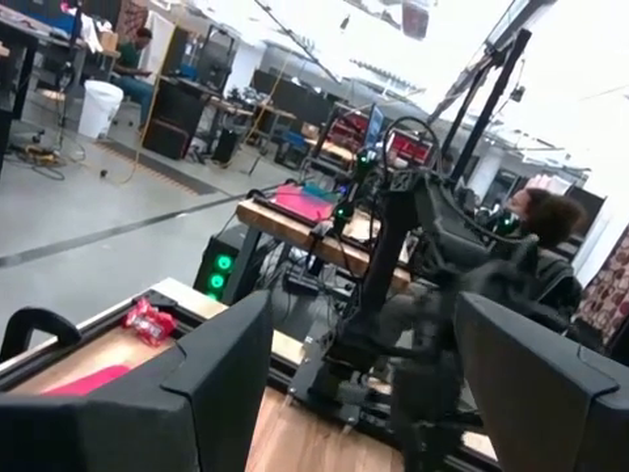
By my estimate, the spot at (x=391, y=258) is 2 ft from the camera.
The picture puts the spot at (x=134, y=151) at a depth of 17 ft.
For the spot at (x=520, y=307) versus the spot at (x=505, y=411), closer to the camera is the spot at (x=505, y=411).
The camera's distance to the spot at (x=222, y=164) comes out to 19 ft.
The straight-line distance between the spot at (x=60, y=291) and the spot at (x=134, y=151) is 11 ft.
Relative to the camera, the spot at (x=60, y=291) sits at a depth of 7 ft.
